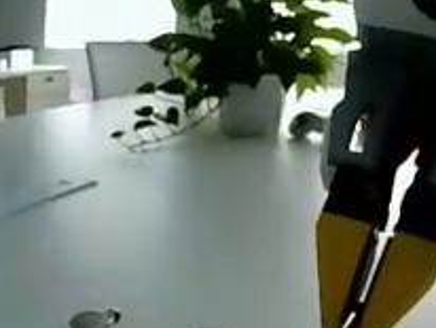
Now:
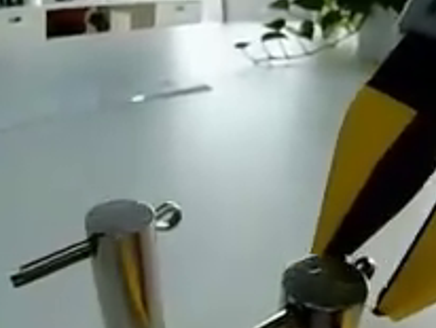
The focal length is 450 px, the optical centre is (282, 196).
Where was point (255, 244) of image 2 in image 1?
[159, 319]
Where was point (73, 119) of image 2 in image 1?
out of view
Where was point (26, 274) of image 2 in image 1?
out of view
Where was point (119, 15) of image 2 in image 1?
out of view
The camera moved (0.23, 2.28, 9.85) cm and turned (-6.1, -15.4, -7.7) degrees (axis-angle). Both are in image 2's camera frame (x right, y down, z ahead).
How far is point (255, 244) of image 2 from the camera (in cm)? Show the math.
In image 1: (159, 319)
Lens distortion: too large to triangulate
Depth ≈ 22.7 cm
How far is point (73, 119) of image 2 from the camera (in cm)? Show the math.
In image 1: out of view, so can't triangulate
Depth ≈ 38.1 cm
